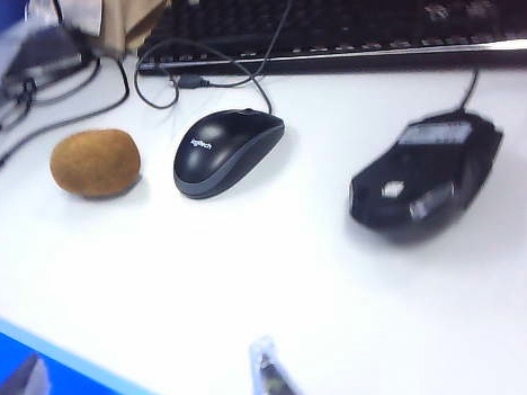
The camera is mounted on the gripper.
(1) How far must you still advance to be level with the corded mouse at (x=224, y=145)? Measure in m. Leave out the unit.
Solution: 0.27
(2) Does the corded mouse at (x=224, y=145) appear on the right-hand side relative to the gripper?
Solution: Yes
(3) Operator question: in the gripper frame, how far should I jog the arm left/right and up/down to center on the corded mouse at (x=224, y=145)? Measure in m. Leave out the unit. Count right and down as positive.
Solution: [0.02, 0.11]
